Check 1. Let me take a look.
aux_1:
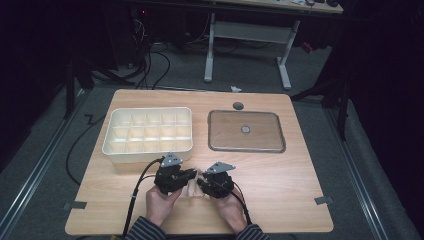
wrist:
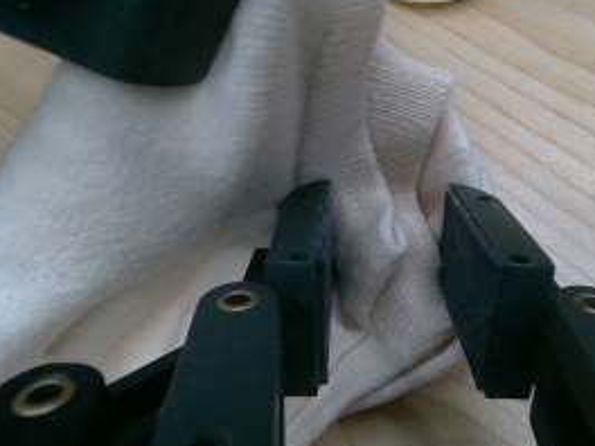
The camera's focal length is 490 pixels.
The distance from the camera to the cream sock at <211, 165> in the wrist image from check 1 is seven centimetres.
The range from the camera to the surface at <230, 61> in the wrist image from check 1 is seven centimetres.
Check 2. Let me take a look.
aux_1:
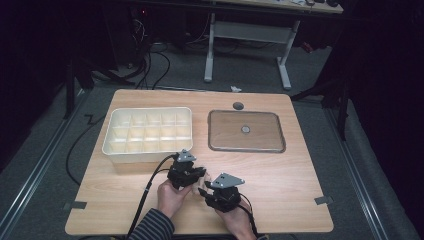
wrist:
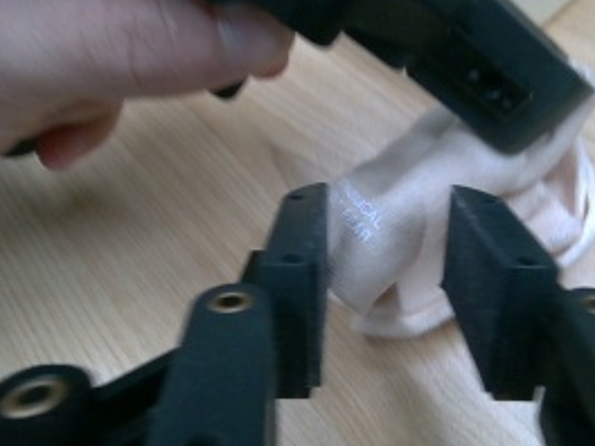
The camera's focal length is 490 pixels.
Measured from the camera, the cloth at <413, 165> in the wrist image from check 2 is eleven centimetres away.
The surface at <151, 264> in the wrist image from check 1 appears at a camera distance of eight centimetres.
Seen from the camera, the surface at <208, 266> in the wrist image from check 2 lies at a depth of sixteen centimetres.
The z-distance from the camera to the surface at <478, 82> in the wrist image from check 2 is ten centimetres.
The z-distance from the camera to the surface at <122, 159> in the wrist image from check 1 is seven centimetres.
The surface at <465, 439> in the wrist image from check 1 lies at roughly nine centimetres from the camera.
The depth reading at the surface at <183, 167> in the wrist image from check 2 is eighteen centimetres.
